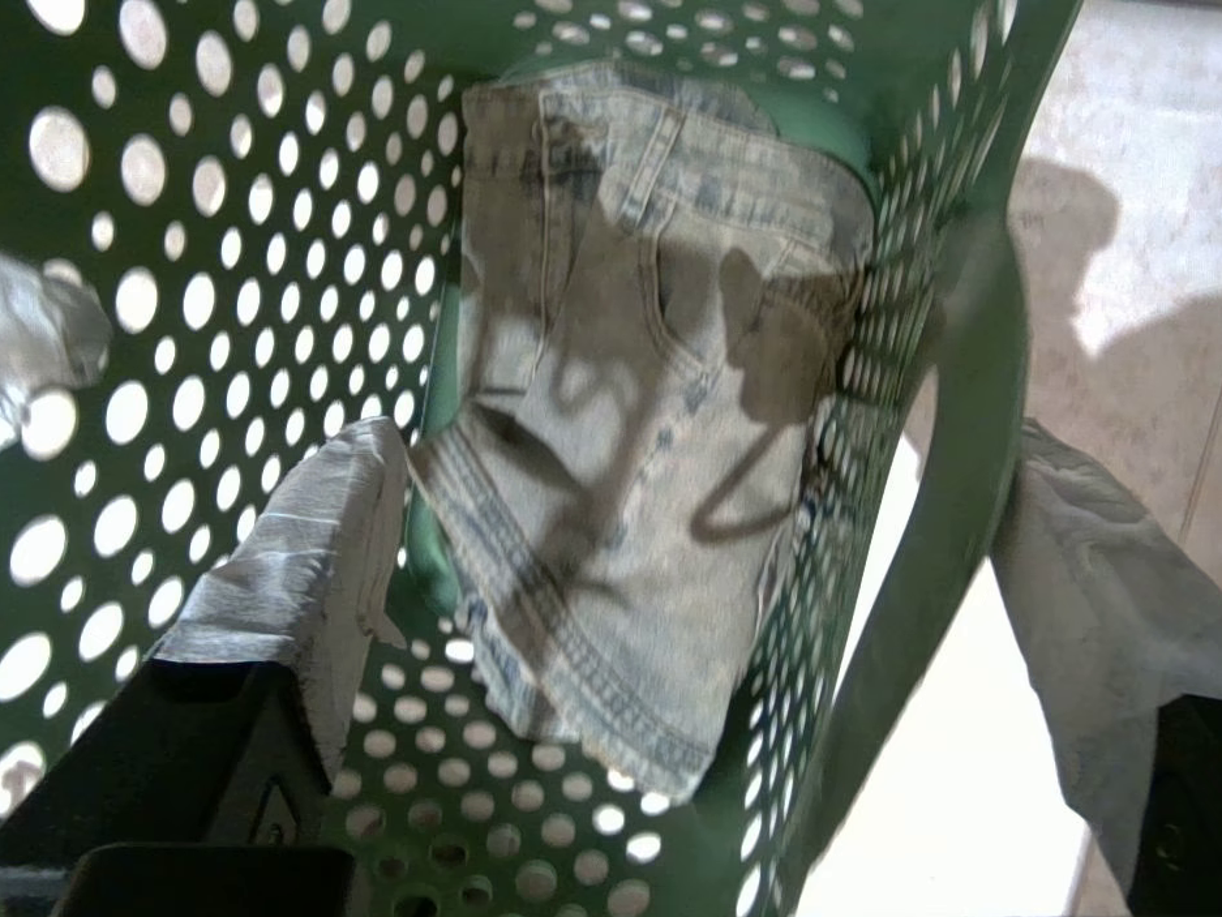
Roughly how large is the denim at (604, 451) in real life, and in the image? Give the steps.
Physical size ≈ 31.5 cm
Edges: (541, 736), (688, 79)
Size in the image = √((688 − 541)² + (736 − 79)²) = 673 px
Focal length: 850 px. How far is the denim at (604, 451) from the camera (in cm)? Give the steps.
Depth = focal length × physical size ÷ size in the image = 850 × 31.5 ÷ 673 = 39.8 cm
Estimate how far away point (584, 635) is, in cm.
34.0
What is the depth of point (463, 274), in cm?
43.7
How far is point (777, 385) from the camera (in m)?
0.351
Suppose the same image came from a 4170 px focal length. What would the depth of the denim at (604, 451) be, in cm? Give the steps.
Depth = focal length × physical size ÷ size in the image = 4170 × 31.5 ÷ 673 = 195.2 cm
